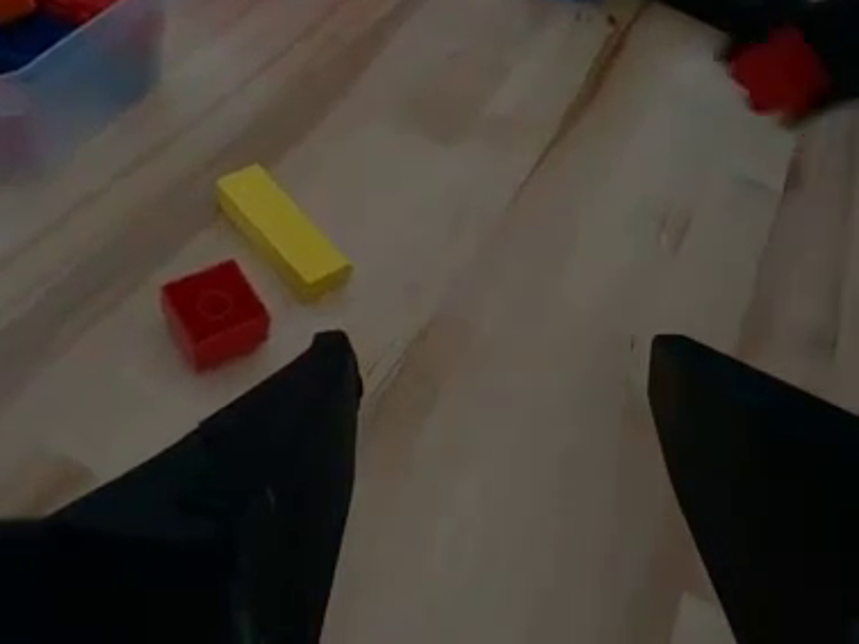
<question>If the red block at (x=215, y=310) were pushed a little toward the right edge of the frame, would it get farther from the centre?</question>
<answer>no</answer>
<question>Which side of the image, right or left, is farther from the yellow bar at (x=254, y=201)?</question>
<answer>right</answer>
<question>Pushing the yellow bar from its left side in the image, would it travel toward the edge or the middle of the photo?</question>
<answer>the middle</answer>
